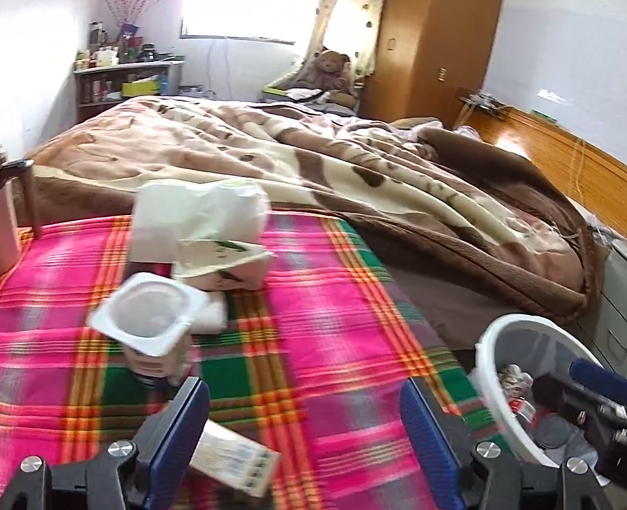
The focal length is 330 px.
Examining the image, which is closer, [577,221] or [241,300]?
[241,300]

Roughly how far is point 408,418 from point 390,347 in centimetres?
18.4

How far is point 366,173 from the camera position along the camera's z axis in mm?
760

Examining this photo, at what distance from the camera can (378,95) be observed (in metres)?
2.247

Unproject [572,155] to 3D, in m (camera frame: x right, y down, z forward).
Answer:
(1.202, -0.510, 1.163)

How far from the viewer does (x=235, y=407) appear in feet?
0.673

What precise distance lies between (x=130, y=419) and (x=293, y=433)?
0.363 feet

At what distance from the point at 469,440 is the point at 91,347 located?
0.261 meters

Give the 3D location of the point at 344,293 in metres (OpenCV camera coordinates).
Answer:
(0.031, 0.038, 0.332)

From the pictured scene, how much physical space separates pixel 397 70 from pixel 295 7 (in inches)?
38.89

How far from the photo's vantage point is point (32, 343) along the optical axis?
0.196 meters

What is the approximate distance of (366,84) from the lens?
2.440m

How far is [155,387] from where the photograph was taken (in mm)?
200

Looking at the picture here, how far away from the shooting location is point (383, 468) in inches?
7.23

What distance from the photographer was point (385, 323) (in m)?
0.306

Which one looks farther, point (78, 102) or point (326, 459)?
point (78, 102)

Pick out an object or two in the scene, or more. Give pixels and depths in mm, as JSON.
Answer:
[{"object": "flat small carton", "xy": [236, 459], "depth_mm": 148}, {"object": "plaid cloth", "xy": [36, 356], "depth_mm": 189}, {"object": "empty white yogurt cup", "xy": [151, 322], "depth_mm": 183}]
